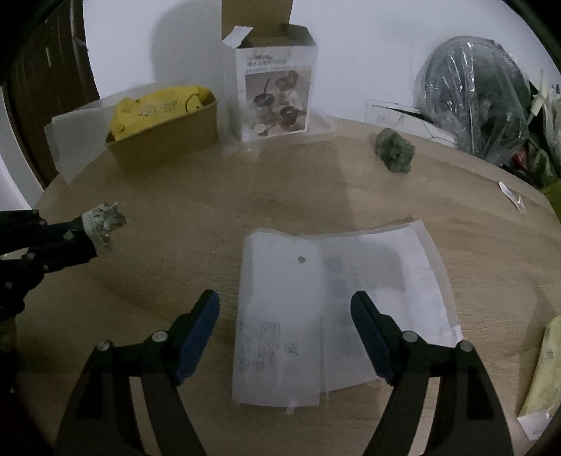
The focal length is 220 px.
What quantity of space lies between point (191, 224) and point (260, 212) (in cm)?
6.1

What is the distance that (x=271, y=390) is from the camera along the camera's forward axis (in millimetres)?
97

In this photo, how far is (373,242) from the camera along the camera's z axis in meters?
0.16

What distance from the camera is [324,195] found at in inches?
7.61

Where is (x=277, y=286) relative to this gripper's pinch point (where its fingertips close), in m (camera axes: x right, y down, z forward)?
(-0.005, -0.005, 0.002)

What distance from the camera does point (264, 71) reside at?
0.574ft

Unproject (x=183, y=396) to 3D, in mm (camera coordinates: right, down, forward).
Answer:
(-62, 100, 94)

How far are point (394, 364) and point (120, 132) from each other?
323 mm

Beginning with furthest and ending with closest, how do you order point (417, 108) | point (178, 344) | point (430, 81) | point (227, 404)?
point (417, 108), point (430, 81), point (227, 404), point (178, 344)

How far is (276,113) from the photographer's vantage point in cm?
22.9

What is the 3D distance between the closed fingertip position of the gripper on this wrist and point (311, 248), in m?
0.04

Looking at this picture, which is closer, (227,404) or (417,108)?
(227,404)

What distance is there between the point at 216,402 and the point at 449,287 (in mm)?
184

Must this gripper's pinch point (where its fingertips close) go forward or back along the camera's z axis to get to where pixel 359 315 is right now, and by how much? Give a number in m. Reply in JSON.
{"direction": "back", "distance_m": 0.033}

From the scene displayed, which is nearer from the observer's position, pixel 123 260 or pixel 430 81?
pixel 123 260

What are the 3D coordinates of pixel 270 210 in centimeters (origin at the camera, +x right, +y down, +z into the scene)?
(-1.1, -2.0, 18.3)

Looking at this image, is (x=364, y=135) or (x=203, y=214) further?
(x=364, y=135)

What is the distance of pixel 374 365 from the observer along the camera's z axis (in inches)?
2.80

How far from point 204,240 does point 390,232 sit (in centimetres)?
15.3

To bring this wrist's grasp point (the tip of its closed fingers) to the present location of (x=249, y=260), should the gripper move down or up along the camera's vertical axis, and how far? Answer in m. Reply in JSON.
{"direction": "up", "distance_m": 0.019}

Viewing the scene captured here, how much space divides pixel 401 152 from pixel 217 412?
0.28 metres

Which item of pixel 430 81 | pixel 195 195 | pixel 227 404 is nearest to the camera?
pixel 227 404

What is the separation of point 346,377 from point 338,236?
0.344 feet

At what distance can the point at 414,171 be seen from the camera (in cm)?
22.2

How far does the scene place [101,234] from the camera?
0.335 ft

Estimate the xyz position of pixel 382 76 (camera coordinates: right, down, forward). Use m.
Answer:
(0.261, -0.419, 0.407)

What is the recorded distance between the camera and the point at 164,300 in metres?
0.13
